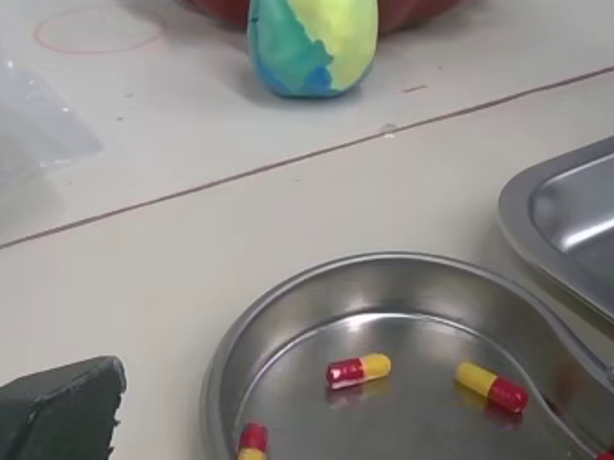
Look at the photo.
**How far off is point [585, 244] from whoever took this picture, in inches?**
11.0

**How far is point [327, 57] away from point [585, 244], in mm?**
153

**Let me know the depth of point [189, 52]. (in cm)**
43.8

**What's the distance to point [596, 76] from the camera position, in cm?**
41.2

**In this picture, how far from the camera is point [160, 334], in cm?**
23.5

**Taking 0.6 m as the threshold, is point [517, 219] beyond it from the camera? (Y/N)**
N

